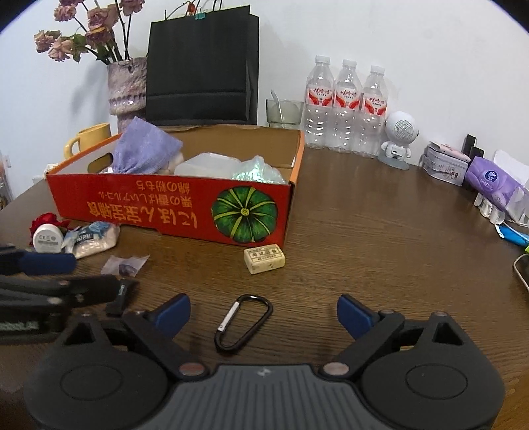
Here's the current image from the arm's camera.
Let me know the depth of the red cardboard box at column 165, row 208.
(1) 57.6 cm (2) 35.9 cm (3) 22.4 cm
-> (3) 22.4 cm
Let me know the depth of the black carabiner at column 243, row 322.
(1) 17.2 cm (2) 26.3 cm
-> (1) 17.2 cm
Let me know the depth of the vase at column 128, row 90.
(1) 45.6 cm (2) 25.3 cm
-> (1) 45.6 cm
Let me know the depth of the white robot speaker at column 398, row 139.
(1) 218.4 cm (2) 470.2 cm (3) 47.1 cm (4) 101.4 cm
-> (3) 47.1 cm
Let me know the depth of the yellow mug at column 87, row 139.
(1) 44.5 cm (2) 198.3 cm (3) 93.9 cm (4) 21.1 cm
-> (1) 44.5 cm
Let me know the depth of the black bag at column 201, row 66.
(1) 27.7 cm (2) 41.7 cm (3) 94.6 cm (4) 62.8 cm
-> (2) 41.7 cm
